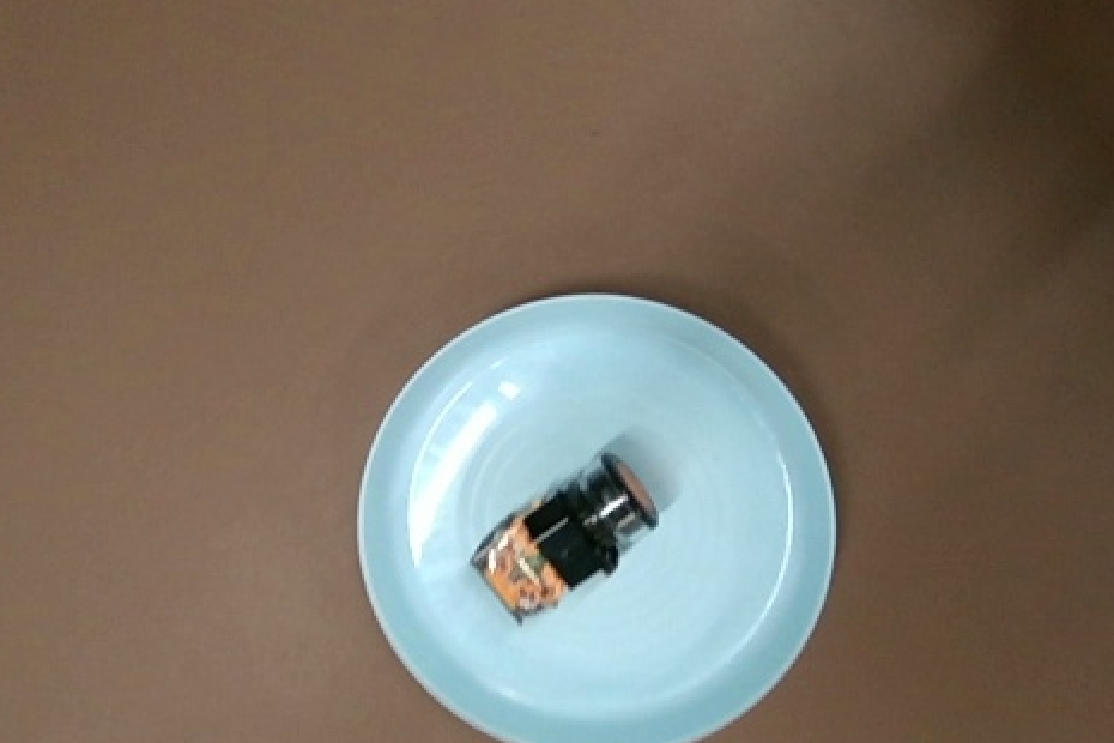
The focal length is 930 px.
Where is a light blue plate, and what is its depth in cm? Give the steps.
Location: (657, 653)
Edges: (360, 527), (834, 527)
Apparent size = 834 - 360 = 474 px
Actual size ~ 18.7 cm
Depth = focal length * actual size / apparent size = 930 * 18.7 / 474 = 36.7 cm
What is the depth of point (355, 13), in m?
0.351
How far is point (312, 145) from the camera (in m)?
0.361
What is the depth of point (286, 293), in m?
0.373
